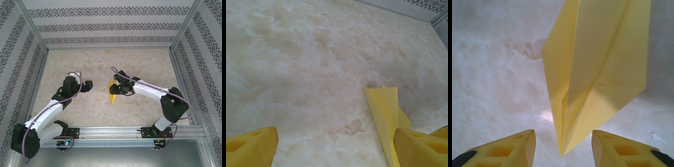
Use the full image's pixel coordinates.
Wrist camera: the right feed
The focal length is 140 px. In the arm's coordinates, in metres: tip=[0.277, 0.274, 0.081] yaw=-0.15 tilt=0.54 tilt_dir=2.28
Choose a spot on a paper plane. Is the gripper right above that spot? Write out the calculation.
Paper plane: at (597, 62)
Where the gripper would land: (578, 120)
Error right in the picture: about 0.017 m
Error up in the picture: about 0.051 m
Picture right, in the arm's axes = (cos(yaw), sin(yaw)) = (cos(-0.15), sin(-0.15)) = (0.989, -0.149)
Picture up, in the arm's axes = (-sin(yaw), cos(yaw)) = (0.149, 0.989)
Move = error right * picture right + error up * picture up = 0.017 * (0.989, -0.149) + 0.051 * (0.149, 0.989) = (0.024, 0.048) m
Target = tip + move = (0.277, 0.274) + (0.024, 0.048) = (0.301, 0.322) m
Distance to move = sqrt(0.024^2 + 0.048^2) = 0.054 m
Lined up (within 0.02 m)? 0.054 >= 0.02, so no
